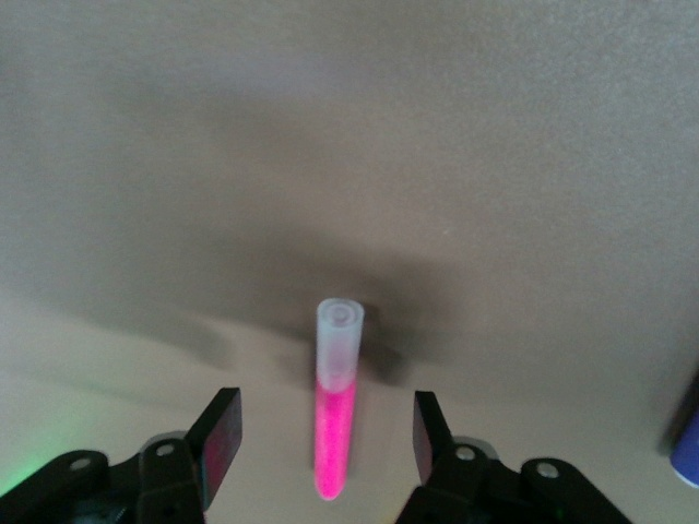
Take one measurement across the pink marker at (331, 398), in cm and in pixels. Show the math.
True span ≈ 1.7 cm
Edges: (315, 398), (355, 400)
Apparent span = sqrt((355 - 315)^2 + (400 - 398)^2) = 40 px
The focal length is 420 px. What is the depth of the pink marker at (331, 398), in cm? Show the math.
Distance = focal length * true span / apparent span = 420 * 1.7 / 40 = 17.9 cm
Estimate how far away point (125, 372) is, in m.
0.191
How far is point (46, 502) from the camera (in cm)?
9.3
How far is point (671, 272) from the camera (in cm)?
12.0
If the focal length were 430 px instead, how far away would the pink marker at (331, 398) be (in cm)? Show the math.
Distance = focal length * true span / apparent span = 430 * 1.7 / 40 = 18.3 cm
